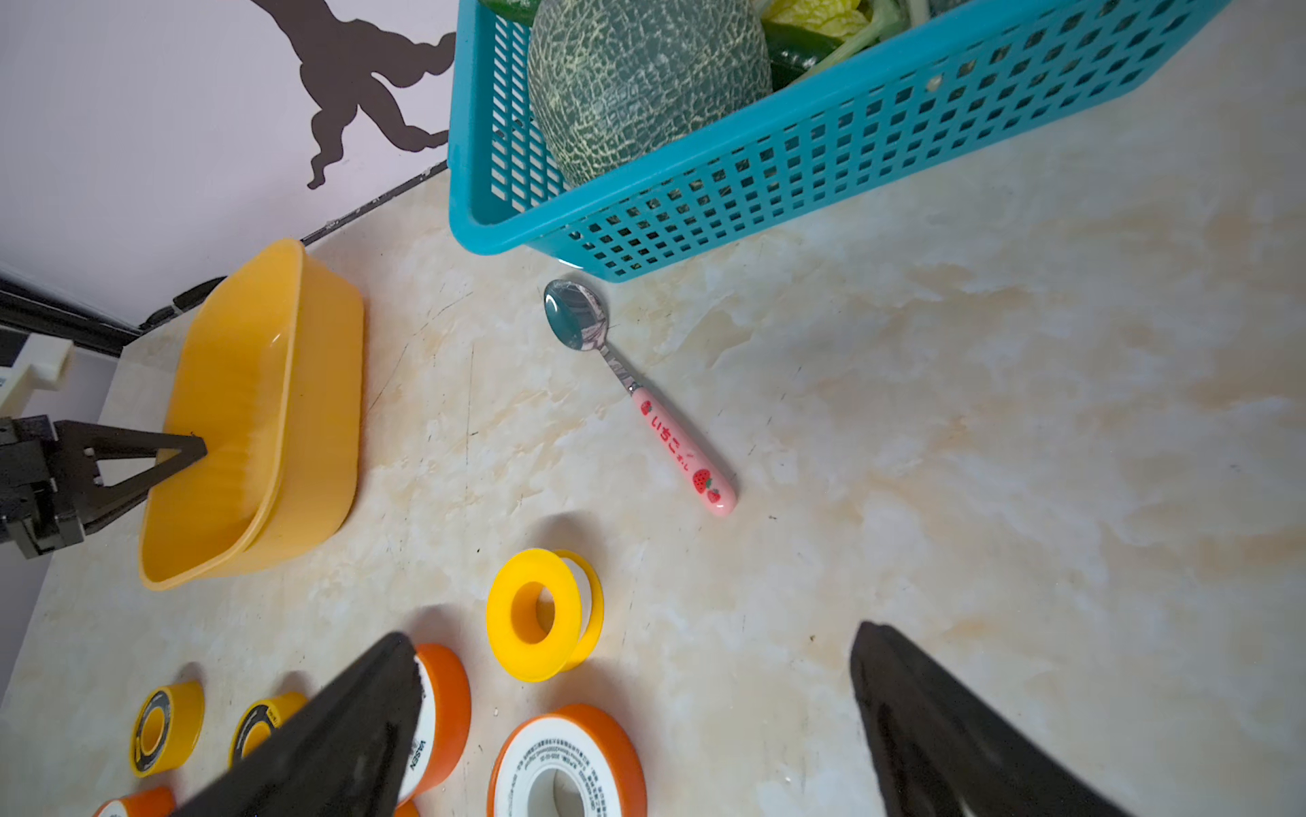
Measured in 3D, the distance from the spoon at (573, 310) to the pink handle at (705, 474) is thirteen centimetres.
For the yellow spool at (537, 651), the width is six centimetres.
Seen from the camera, the teal basket at (1009, 63) lies at a depth of seventeen centimetres.
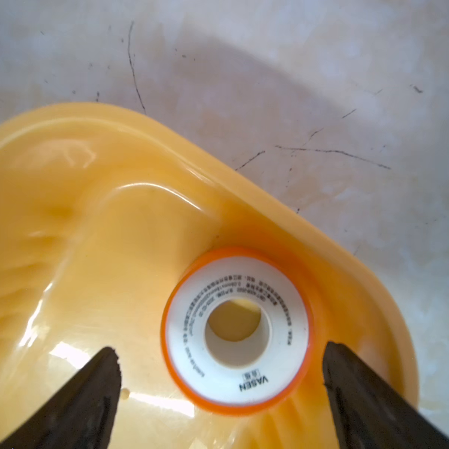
For the white-faced tape spool at (254, 367), the width is seven centimetres.
Seen from the camera, the white-faced tape spool at (254, 367) lies at a depth of twelve centimetres.
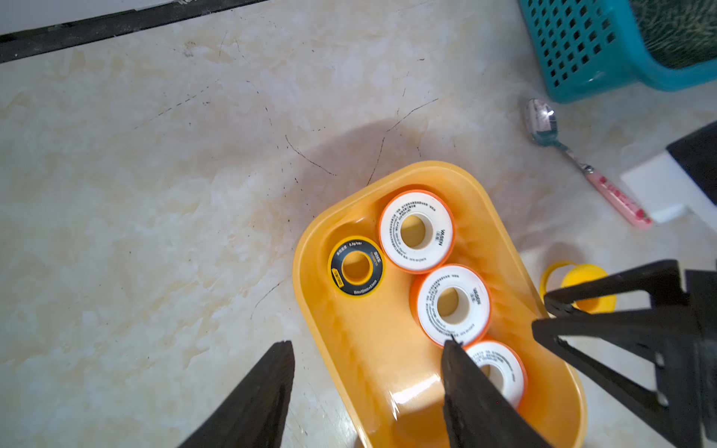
For the small black-ringed yellow spool at (357, 257), the width is five centimetres.
Seen from the camera, the white roll at (419, 204) lies at a depth of twenty-three centimetres.
